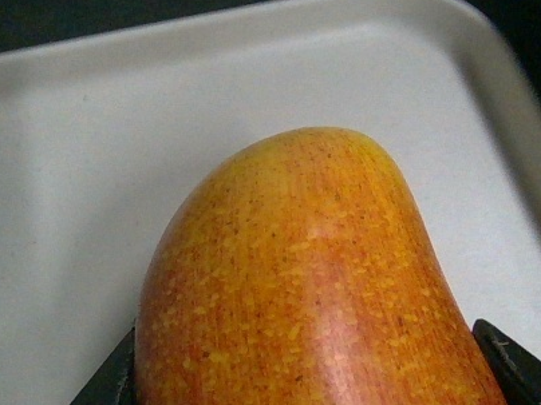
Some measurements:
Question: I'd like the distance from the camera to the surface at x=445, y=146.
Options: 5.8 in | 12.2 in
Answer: 5.8 in

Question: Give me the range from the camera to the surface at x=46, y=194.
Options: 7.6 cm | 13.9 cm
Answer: 13.9 cm

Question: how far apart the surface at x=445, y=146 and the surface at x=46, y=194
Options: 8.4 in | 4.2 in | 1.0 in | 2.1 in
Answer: 4.2 in

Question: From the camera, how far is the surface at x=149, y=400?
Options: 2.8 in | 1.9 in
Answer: 2.8 in

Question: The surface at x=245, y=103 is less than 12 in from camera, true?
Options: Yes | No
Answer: Yes

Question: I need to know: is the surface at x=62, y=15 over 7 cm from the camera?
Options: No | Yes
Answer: Yes

